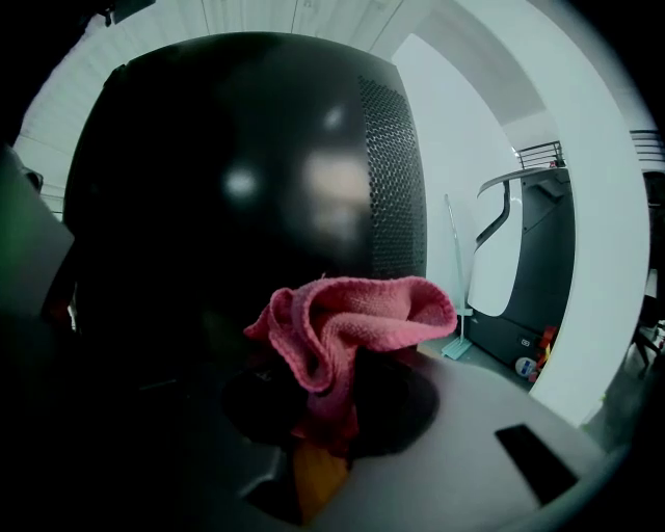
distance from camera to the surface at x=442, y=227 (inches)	36.7
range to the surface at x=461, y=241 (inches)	36.7
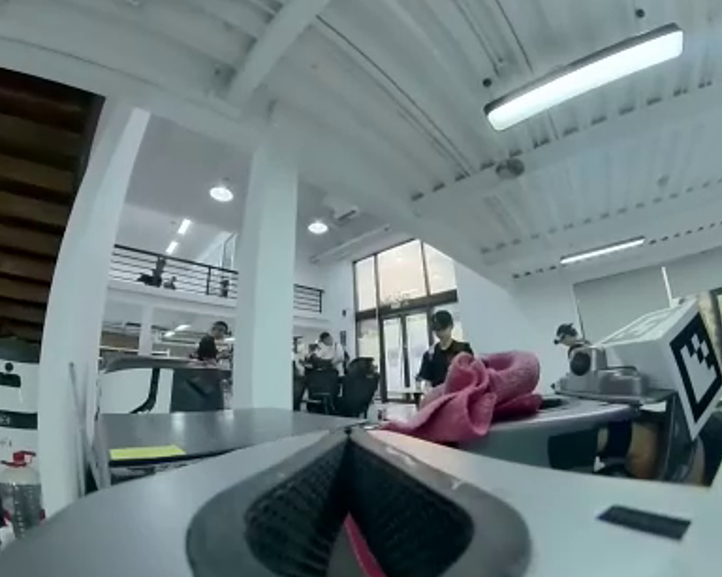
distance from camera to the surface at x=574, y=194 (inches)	103.3
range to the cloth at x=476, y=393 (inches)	5.2
